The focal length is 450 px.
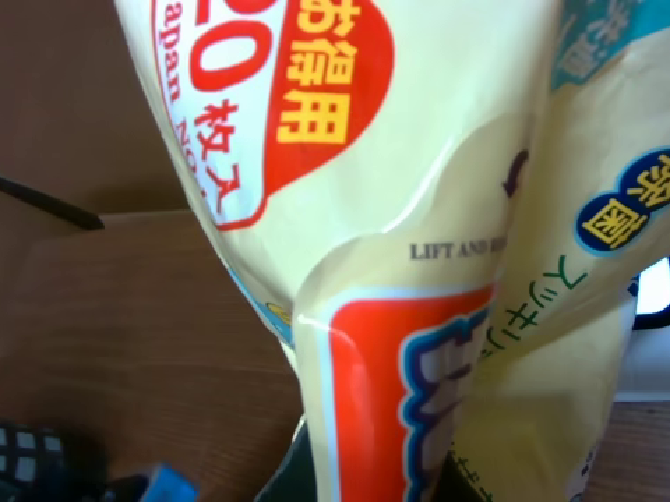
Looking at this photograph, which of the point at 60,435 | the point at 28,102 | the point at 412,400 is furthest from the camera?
the point at 60,435

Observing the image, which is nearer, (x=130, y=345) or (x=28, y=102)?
(x=28, y=102)

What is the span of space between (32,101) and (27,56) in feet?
0.188

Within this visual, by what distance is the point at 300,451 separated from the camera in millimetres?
67

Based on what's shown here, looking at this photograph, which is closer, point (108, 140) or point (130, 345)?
point (108, 140)

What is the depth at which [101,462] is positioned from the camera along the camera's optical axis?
454 mm

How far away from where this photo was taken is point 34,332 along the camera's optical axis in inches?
25.31

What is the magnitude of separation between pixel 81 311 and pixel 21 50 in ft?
1.126

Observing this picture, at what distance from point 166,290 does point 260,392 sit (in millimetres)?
192

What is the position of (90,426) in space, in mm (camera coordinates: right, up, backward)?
(-252, -181, -486)

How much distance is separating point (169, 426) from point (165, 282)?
0.518 ft

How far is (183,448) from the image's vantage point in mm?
396

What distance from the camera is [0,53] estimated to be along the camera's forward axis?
0.354 meters

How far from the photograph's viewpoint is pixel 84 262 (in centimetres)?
64.0

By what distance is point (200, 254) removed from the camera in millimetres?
493

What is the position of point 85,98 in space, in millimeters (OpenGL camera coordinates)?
(-200, 123, -378)

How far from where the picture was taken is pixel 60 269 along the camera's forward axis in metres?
0.676

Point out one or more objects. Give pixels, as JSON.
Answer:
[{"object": "pack", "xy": [387, 209]}]
